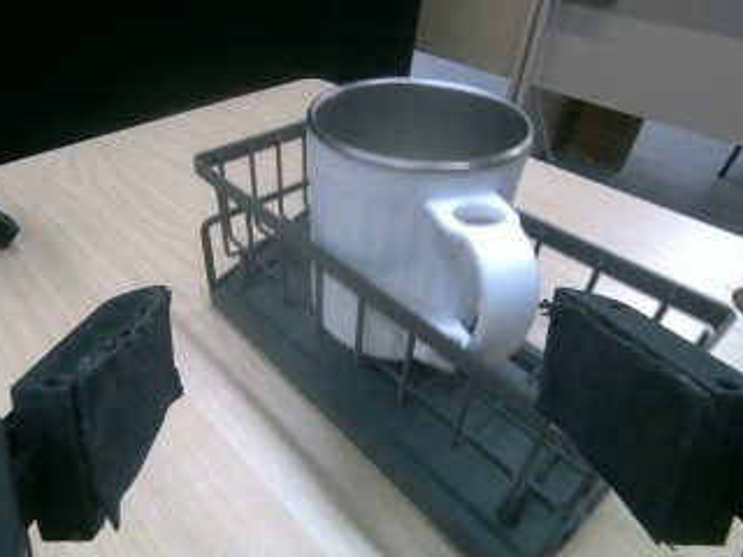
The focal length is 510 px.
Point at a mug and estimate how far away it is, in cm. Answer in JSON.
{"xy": [400, 219], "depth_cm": 17.7}
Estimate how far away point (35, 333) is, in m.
0.310
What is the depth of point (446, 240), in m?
0.165
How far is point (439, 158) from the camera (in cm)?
24.1
